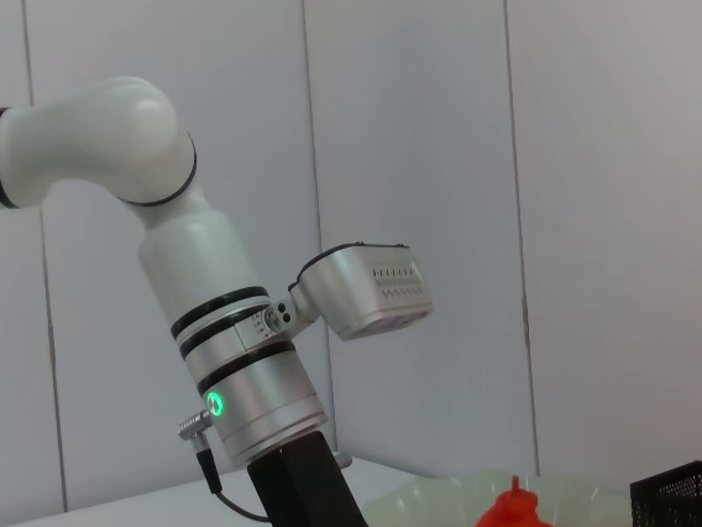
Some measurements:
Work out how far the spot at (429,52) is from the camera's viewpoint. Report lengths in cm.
Approx. 83.6 cm
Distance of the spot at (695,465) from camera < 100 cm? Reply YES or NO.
YES
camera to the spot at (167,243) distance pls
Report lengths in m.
Approx. 0.416 m
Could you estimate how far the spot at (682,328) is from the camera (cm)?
Approx. 59.3 cm
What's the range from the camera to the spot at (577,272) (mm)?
Approx. 676 mm
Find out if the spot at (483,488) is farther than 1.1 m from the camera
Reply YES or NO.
NO
